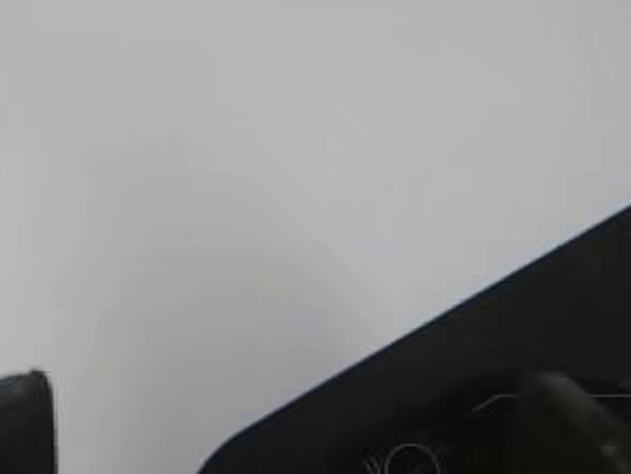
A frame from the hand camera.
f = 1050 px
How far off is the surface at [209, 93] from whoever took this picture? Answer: Approximately 42.5 cm.
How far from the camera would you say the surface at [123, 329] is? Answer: 40.0 cm from the camera.
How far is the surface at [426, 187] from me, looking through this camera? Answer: Somewhere near 43.2 cm.
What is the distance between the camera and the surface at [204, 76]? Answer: Looks like 42.6 cm.
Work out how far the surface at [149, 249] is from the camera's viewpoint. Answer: Maybe 40.8 cm.
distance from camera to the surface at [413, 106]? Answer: About 43.8 cm from the camera.
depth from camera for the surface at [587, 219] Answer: Roughly 44.1 cm from the viewpoint.
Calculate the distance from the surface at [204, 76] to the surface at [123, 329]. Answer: My estimate is 10.8 cm.
